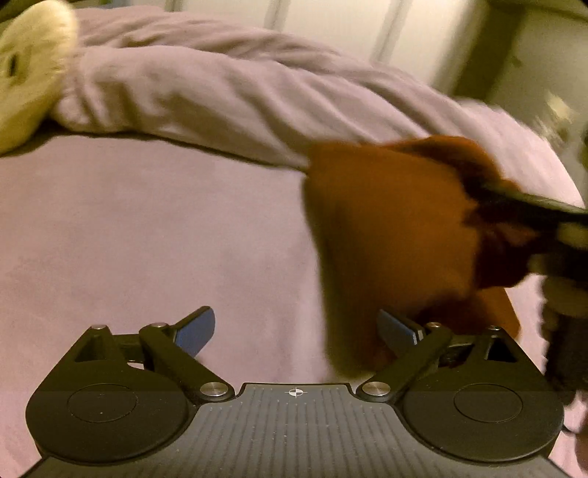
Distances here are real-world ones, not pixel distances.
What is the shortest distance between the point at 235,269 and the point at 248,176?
15.0 cm

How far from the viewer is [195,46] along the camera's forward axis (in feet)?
1.334

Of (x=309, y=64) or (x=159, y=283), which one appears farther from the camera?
(x=309, y=64)

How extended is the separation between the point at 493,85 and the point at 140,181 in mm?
3635

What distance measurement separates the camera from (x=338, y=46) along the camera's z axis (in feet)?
5.282

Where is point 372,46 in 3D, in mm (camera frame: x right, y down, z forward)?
(568, -1433, 1578)

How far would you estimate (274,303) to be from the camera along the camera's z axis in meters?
0.227

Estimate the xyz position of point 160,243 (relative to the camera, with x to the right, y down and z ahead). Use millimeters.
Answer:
(-126, 0, 237)

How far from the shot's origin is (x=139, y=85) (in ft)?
1.017

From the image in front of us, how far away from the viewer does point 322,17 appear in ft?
4.763

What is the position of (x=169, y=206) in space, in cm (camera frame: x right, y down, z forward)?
(-13.5, -4.0, 27.4)

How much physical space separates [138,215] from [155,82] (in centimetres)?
21.9

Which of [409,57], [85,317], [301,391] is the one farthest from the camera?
[409,57]

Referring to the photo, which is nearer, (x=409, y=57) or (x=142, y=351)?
(x=142, y=351)

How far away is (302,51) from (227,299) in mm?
477

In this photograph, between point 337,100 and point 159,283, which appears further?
point 337,100

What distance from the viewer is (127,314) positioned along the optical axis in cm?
18.0

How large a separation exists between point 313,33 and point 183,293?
2.054 metres

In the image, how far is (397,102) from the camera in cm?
38.8

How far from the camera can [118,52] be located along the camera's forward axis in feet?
1.044

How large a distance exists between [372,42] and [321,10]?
433mm

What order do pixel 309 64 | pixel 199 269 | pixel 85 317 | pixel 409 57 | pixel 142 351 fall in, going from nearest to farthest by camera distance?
pixel 142 351 → pixel 85 317 → pixel 199 269 → pixel 309 64 → pixel 409 57

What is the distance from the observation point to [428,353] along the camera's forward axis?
0.076 meters
